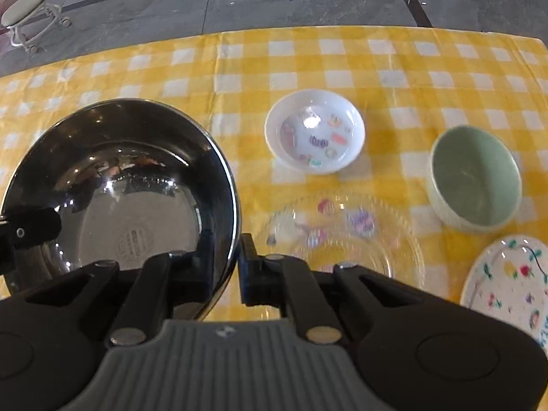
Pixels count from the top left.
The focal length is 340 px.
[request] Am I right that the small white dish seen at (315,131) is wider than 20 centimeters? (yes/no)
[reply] No
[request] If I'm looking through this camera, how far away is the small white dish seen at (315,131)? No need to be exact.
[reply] From the lens, the small white dish seen at (315,131) is about 33 centimeters away.
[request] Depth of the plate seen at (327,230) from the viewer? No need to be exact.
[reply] The plate seen at (327,230) lies at roughly 27 centimeters from the camera.
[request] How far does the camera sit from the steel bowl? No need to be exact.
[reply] From the look of it, the steel bowl is 16 centimeters from the camera.
